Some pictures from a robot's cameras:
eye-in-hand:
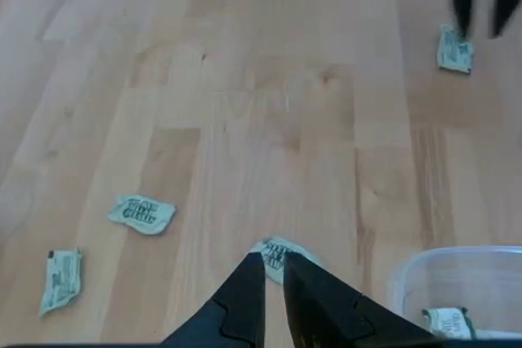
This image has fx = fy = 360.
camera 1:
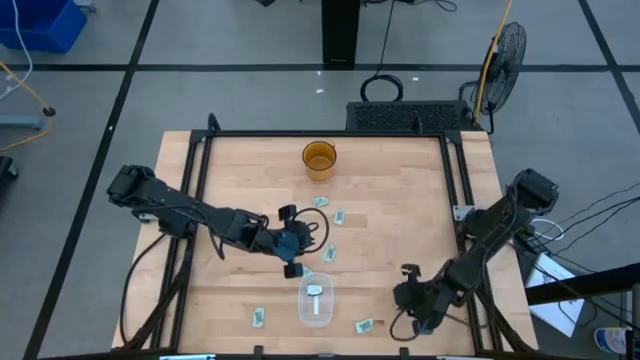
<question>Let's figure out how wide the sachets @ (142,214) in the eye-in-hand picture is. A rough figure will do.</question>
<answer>approx. 0.03 meters</answer>
